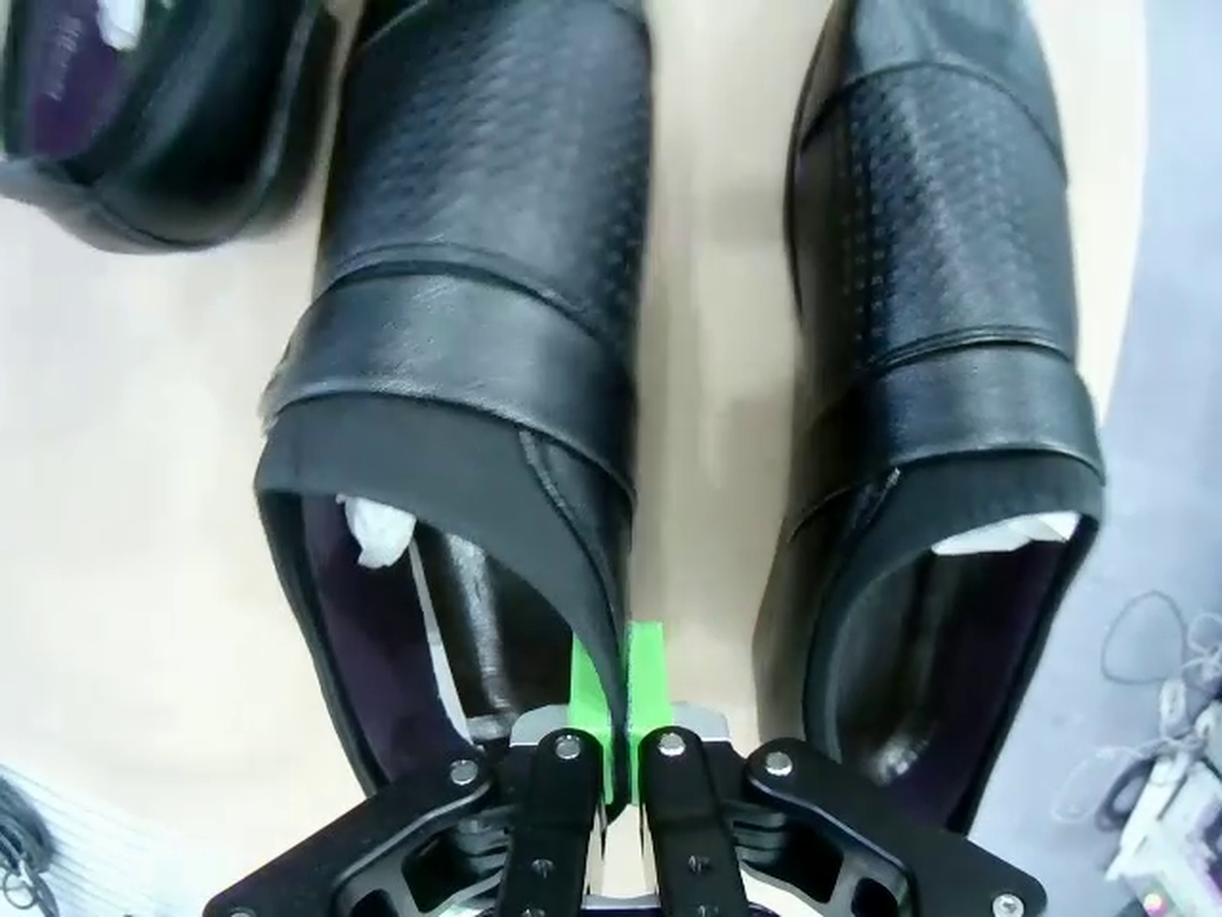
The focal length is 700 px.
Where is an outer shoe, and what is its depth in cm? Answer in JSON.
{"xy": [451, 390], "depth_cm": 9.9}
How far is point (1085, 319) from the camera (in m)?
0.199
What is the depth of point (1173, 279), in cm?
100.6
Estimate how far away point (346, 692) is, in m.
0.133
